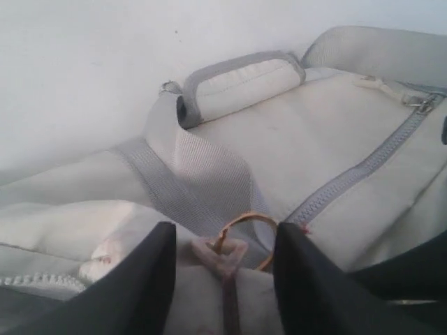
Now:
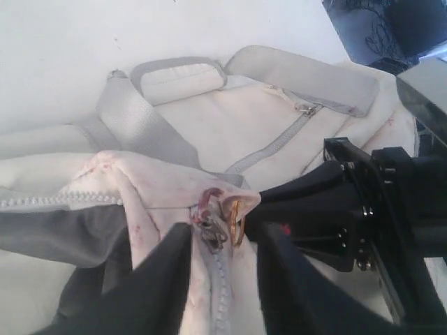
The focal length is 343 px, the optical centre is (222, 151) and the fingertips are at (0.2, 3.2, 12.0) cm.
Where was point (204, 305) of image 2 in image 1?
out of view
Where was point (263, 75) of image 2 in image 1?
[354, 64]
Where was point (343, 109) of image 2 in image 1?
out of view
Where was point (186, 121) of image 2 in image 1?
[255, 133]
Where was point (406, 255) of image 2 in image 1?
out of view
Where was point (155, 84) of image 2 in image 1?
[214, 94]
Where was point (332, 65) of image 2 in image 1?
out of view
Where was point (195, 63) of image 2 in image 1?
[263, 60]
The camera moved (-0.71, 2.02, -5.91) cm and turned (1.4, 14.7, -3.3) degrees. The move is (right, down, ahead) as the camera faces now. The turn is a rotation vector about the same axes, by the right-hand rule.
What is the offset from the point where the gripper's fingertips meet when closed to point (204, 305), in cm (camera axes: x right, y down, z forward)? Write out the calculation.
Match in image 1: out of view, so can't triangulate
Estimated depth: about 14.3 cm
Right of the camera = (x - centre x) * depth / focal length = (204 - 222) * 14.3 / 343 = -0.8 cm
Down from the camera = (y - centre y) * depth / focal length = (305 - 151) * 14.3 / 343 = 6.4 cm
Offset = (right, down, depth) - fingertips = (-0.8, 6.4, 14.3) - (0.2, 3.2, 12.0) = (-1.0, 3.2, 2.3) cm
Between the fingers? no
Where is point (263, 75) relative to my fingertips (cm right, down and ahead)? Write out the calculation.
Match in image 1: (354, 64)
Lens distortion: small
Corrected for the turn = (354, 64) rotated by (-1.4, -14.7, 3.3) degrees = (264, 83)
Parallax in y = 83 - 75 = 8 px, too small to triangulate
Estimated depth: about 35.8 cm
Right of the camera = (x - centre x) * depth / focal length = (263 - 222) * 35.8 / 343 = 4.3 cm
Down from the camera = (y - centre y) * depth / focal length = (75 - 151) * 35.8 / 343 = -7.9 cm
Offset = (right, down, depth) - fingertips = (4.3, -7.9, 35.8) - (0.2, 3.2, 12.0) = (4.1, -11.1, 23.8) cm
Between the fingers? no
